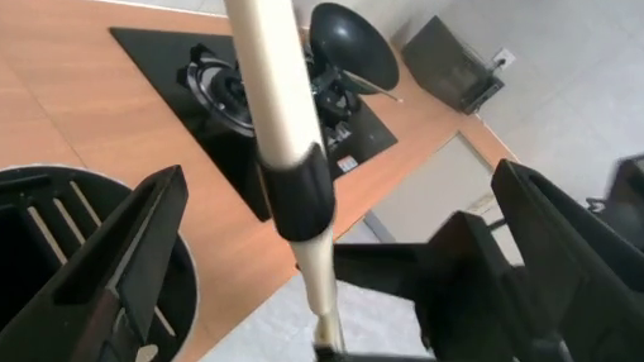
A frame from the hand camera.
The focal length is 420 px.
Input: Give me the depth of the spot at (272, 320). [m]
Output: 1.59 m or so.
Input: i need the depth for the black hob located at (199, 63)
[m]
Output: It's about 0.75 m away.
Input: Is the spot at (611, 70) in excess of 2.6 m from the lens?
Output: no
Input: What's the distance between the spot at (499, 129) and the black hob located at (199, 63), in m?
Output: approx 1.62 m
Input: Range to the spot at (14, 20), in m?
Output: The spot at (14, 20) sits about 0.57 m away.
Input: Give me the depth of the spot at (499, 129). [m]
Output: About 1.98 m.
